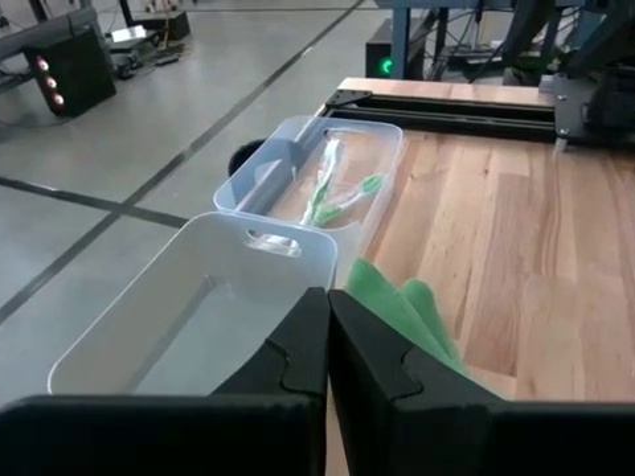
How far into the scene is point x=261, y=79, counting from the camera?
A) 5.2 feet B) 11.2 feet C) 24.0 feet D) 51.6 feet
B)
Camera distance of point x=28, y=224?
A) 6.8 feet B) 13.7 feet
A)
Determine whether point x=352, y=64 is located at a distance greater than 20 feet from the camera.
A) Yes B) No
B)
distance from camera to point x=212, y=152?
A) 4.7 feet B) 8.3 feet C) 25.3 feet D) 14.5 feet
B)
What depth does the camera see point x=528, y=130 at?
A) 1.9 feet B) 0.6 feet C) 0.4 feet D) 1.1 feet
A)
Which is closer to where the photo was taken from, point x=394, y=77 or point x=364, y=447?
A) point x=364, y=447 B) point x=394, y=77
A)
